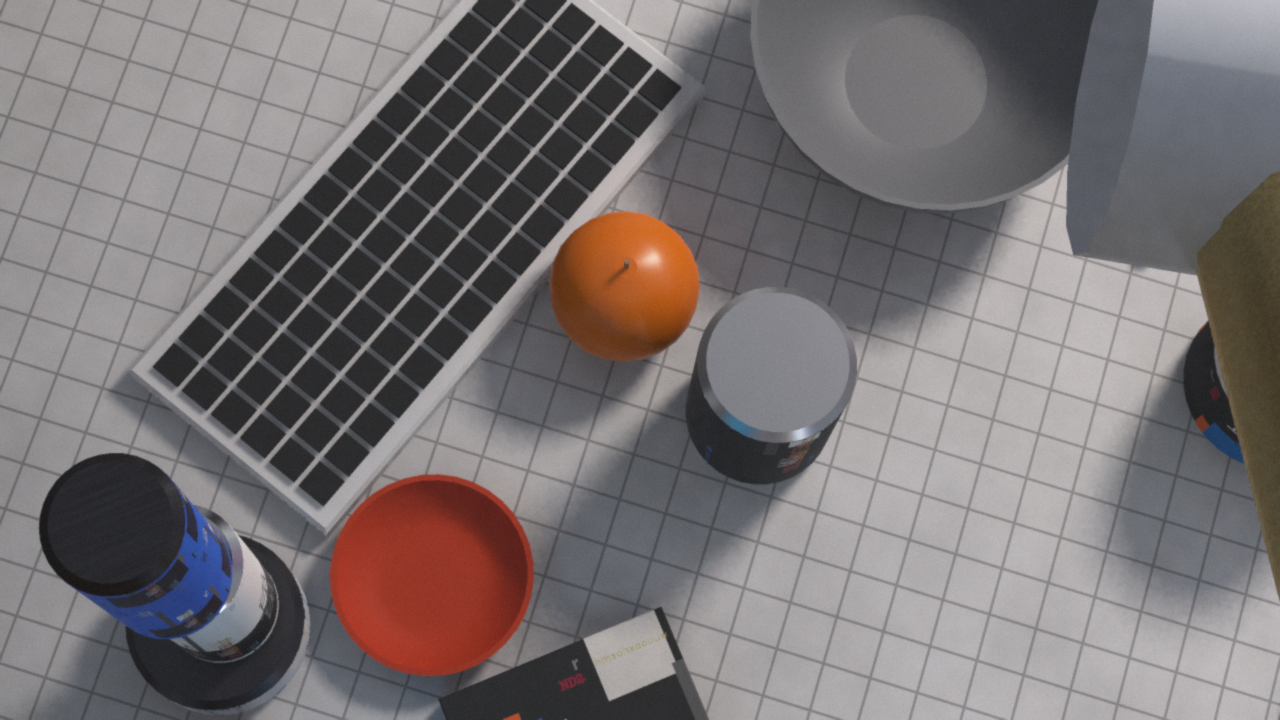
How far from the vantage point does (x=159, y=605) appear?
2.890 ft

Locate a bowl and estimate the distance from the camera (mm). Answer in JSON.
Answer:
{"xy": [925, 93], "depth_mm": 1211}

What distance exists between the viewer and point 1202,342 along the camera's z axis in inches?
45.21

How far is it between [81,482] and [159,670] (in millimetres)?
271

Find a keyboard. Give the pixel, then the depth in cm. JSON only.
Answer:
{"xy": [413, 244], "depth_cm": 117.2}

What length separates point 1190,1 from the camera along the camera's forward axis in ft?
1.773

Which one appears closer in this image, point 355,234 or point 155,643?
point 155,643

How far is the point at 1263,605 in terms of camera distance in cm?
115.6

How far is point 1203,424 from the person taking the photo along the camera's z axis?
1.162 meters

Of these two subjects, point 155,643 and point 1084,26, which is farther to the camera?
point 1084,26

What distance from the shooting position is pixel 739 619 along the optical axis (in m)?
1.145

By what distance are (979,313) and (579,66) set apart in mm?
241

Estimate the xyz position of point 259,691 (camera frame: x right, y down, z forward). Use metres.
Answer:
(-0.180, 0.157, 1.097)

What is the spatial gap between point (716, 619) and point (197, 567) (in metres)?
0.335

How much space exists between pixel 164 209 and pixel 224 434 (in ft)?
0.416

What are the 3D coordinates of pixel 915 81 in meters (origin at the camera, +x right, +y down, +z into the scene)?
(0.144, -0.146, 1.212)

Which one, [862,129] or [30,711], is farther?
[862,129]

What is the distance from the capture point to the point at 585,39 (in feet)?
3.941

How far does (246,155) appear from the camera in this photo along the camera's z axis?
1195mm
